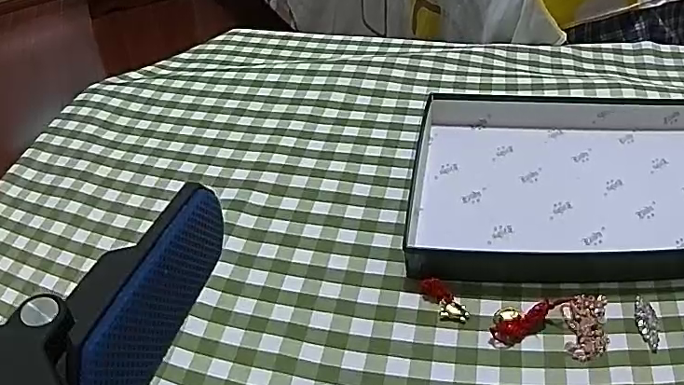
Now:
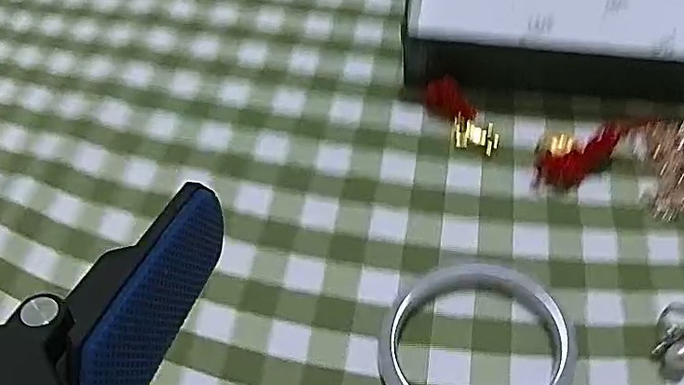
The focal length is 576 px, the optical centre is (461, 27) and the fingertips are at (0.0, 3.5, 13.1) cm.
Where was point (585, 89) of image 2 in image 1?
[531, 278]
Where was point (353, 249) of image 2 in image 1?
[376, 382]
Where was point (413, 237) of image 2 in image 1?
[413, 374]
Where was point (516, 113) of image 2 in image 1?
[482, 296]
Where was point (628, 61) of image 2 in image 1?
[565, 256]
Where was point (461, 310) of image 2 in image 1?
out of view
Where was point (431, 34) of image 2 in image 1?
[424, 245]
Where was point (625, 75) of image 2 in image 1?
[561, 266]
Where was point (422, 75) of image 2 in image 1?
[419, 272]
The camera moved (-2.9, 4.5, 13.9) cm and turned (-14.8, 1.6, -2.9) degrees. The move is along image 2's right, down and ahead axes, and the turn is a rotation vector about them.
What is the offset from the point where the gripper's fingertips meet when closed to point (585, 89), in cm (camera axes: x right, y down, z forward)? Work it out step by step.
Match in image 1: (531, 278)
Lens distortion: noticeable, but triangulation still works here
Corrected for the turn = (531, 278) rotated by (14.8, -1.6, 2.9) degrees = (502, 118)
Parallax in x = 502 - 585 = -83 px
Pixels from centre = 502 - 461 = 41 px
Depth = (focal length * move right - pixels from centre * move ahead) / parallax = (576 * (-2.9) - 41 * 13.9) / (-83) = (-1670.4 - 569.9) / (-83) = -2240.3 / (-83) = 27.0 cm
Right of the camera = (x - centre x) * depth / focal length = (585 - 461) * 27.0 / 576 = 5.8 cm
Down from the camera = (y - centre y) * depth / focal length = (89 - 27) * 27.0 / 576 = 2.9 cm
From the fingertips = (right, down, depth) - fingertips = (5.8, 2.9, 27.0) - (0.0, 3.5, 13.1) = (5.8, -0.6, 13.9) cm
Would the fingertips close on that exact spot? no
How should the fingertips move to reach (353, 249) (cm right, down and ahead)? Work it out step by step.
Match in image 1: (376, 382)
Lens distortion: too large to triangulate
Estimated depth ≈ 20.5 cm
Right of the camera ≈ -4.1 cm
Down from the camera ≈ 8.5 cm
From the fingertips = (right, down, depth) - fingertips = (-4.1, 8.5, 20.5) - (0.0, 3.5, 13.1) = (-4.1, 5.0, 7.4) cm
Would the fingertips close on that exact spot? no
